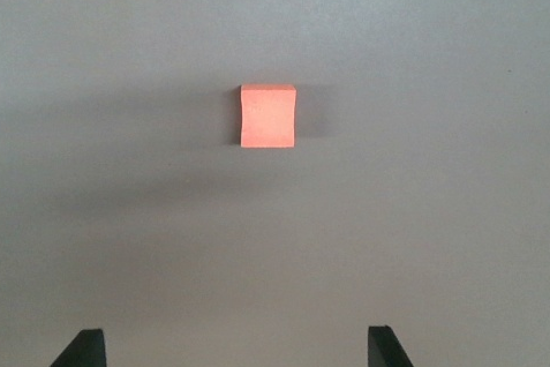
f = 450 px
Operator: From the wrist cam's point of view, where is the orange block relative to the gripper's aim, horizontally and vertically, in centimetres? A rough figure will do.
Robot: right 2 / up 9
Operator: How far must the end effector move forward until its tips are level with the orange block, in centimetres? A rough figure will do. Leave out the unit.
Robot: 34
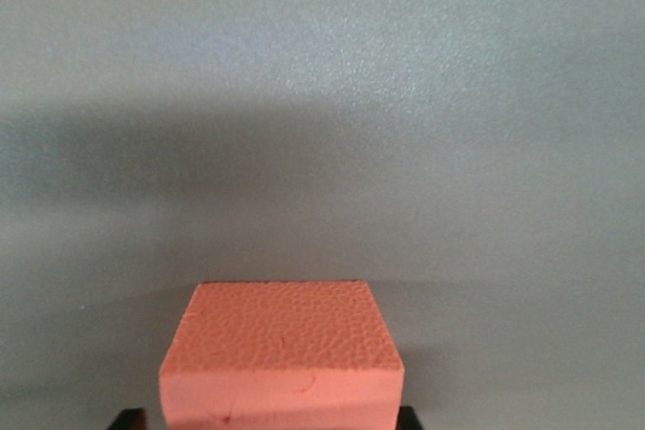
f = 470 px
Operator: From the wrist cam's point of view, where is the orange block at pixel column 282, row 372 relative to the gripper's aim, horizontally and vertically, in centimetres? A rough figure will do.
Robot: right 1 / up 4
